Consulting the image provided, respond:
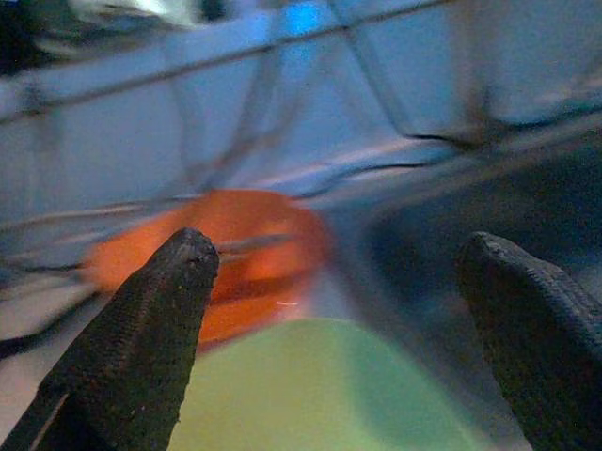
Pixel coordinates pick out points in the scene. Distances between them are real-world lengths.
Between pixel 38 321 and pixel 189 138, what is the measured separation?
0.256 m

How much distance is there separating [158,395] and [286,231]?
34.3 centimetres

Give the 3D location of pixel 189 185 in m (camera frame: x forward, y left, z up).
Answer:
(0.476, 0.142, 0.054)

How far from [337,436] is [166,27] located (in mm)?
425

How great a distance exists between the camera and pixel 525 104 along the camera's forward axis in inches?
20.92

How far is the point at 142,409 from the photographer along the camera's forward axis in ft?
0.207

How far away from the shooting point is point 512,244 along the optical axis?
0.280 ft

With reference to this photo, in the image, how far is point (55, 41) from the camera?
0.383 metres

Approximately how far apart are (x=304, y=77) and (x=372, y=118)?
104 mm

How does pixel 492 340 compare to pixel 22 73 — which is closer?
pixel 492 340

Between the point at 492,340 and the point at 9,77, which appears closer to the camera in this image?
the point at 492,340

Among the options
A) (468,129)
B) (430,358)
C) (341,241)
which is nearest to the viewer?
(430,358)

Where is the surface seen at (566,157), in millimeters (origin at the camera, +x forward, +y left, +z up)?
(456, -317, 87)

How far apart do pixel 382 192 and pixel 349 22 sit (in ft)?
0.661

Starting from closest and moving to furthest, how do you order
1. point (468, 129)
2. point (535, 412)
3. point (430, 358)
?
1. point (535, 412)
2. point (430, 358)
3. point (468, 129)

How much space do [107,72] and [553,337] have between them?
48.3 cm

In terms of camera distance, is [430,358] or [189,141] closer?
[430,358]

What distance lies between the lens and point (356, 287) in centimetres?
32.5

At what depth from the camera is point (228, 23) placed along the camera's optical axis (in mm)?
420

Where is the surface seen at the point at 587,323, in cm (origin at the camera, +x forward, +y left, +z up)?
(6.2, -4.6, -1.5)

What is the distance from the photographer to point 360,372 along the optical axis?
0.228 m

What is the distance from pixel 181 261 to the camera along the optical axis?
82 millimetres

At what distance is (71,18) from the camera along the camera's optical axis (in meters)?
0.382
